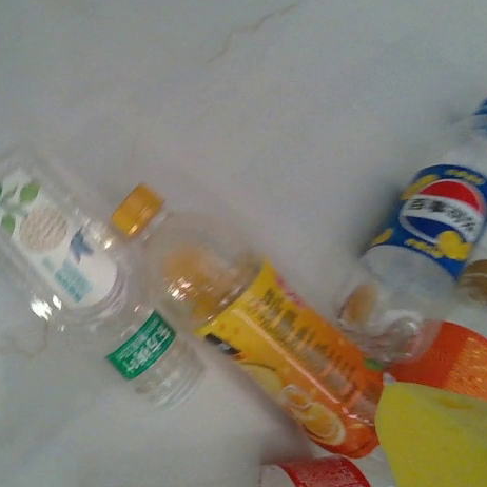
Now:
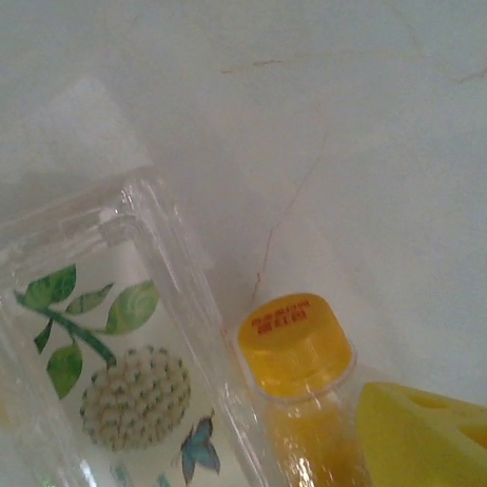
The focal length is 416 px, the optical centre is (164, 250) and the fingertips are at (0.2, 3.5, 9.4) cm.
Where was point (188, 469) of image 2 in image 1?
[76, 256]
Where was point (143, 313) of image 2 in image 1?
[33, 194]
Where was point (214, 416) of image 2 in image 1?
[81, 232]
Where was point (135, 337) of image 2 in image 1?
[33, 204]
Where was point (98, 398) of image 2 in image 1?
[25, 233]
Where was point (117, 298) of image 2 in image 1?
[21, 191]
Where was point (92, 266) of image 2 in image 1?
[7, 180]
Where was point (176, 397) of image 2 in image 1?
[59, 226]
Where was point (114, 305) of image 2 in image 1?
[20, 194]
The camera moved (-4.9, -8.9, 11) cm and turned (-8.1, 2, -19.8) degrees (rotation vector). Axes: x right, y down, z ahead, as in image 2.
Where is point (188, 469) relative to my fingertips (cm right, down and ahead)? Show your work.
In image 1: (76, 256)
Lens distortion: small
Corrected for the turn = (76, 256) rotated by (8.1, -2, 19.8) degrees = (73, 164)
Parallax in y = 164 − 469 = -305 px
Pixels from centre = 164 − 250 = -86 px
Depth = (focal length × move down − pixels from centre × move ahead) ÷ parallax = (416 × (-8.9) − (-86) × 11) ÷ (-305) = (-3702.4 − (-946)) ÷ (-305) = -2756.4 ÷ (-305) = 9.0 cm
Right of the camera = (x − centre x) × depth ÷ focal length = (188 − 164) × 9.0 ÷ 416 = 0.5 cm
Down from the camera = (y − centre y) × depth ÷ focal length = (469 − 250) × 9.0 ÷ 416 = 4.7 cm
From the fingertips = (right, down, depth) − fingertips = (0.5, 4.7, 9.0) − (0.2, 3.5, 9.4) = (0.3, 1.2, -0.4) cm
Between the fingers? maybe
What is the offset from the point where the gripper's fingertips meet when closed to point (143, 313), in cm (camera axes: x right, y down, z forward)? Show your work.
In image 1: (33, 194)
Lens distortion: small
Corrected for the turn = (33, 194) rotated by (8.1, -2, 19.8) degrees = (50, 86)
Parallax in y = 86 − 313 = -227 px
Pixels from centre = 86 − 250 = -164 px
Depth = (focal length × move down − pixels from centre × move ahead) ÷ parallax = (416 × (-8.9) − (-164) × 11) ÷ (-227) = (-3702.4 − (-1804)) ÷ (-227) = -1898.4 ÷ (-227) = 8.4 cm
Right of the camera = (x − centre x) × depth ÷ focal length = (143 − 164) × 8.4 ÷ 416 = -0.4 cm
Down from the camera = (y − centre y) × depth ÷ focal length = (313 − 250) × 8.4 ÷ 416 = 1.3 cm
From the fingertips = (right, down, depth) − fingertips = (-0.4, 1.3, 8.4) − (0.2, 3.5, 9.4) = (-0.6, -2.2, -1.0) cm
Between the fingers? no
